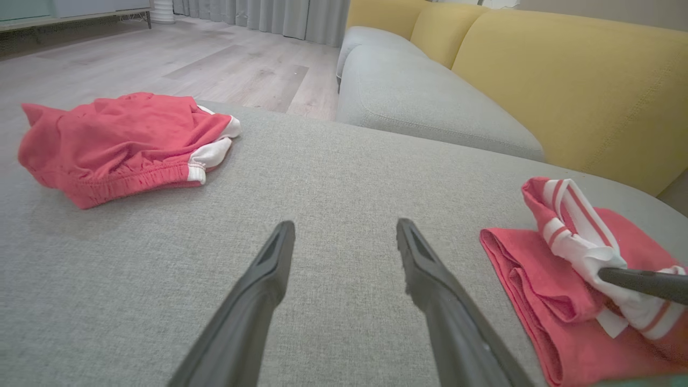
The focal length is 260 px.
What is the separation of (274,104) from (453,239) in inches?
56.14

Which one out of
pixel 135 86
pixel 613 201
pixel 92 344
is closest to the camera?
pixel 92 344

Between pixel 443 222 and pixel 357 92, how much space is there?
609 mm

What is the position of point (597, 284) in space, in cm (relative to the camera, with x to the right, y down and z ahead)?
(19.2, 6.0, 19.0)

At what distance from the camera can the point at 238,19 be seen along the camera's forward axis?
3226 mm

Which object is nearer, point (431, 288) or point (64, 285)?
point (431, 288)

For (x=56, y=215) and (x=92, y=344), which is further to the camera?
(x=56, y=215)

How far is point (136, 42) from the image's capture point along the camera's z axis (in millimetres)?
1901

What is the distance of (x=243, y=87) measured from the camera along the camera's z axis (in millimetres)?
1552

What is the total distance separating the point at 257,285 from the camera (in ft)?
0.243

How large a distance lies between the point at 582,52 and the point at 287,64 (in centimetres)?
201.4

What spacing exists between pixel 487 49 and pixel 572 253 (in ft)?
4.391

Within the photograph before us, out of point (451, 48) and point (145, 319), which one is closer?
point (145, 319)

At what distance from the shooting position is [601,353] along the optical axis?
18.0 centimetres

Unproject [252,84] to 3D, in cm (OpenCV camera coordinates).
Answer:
(-57.7, -76.4, 164.4)

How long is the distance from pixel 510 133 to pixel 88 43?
101.84 inches

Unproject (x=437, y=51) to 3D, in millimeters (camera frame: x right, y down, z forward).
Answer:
(623, -1020, 1715)

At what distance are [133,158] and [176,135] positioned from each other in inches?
2.65

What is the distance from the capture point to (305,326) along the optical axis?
172 mm

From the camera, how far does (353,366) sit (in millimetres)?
162

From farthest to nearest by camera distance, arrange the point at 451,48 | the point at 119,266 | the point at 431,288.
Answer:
1. the point at 451,48
2. the point at 119,266
3. the point at 431,288

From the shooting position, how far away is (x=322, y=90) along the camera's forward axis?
1.813 meters

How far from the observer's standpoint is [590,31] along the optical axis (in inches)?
27.68
